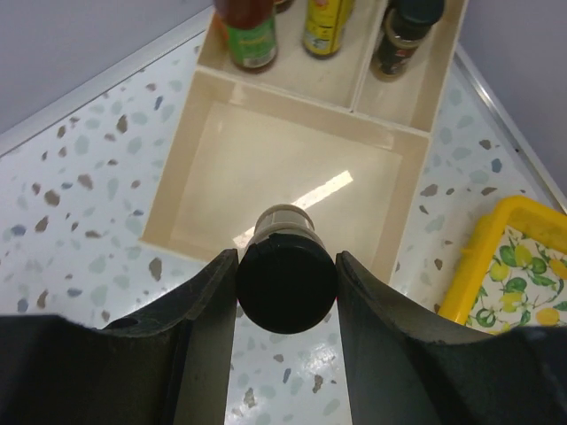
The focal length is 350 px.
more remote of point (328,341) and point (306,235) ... point (328,341)
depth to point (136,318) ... 3.1 inches
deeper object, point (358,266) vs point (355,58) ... point (355,58)
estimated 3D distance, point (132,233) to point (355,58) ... 12.2 inches
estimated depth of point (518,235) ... 14.6 inches
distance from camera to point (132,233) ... 14.8 inches
